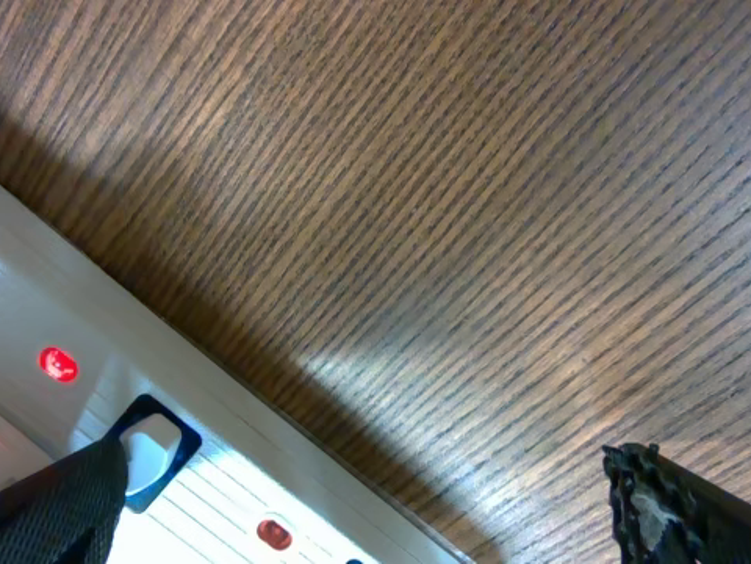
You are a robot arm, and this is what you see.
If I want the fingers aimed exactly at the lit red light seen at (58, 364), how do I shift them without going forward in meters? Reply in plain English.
0.060 m left and 0.016 m up to line up with the lit red light seen at (58, 364).

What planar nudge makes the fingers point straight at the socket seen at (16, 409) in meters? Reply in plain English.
It needs 0.068 m left and 0.008 m up.

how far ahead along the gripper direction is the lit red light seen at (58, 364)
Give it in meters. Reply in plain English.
That'd be 0.009 m.

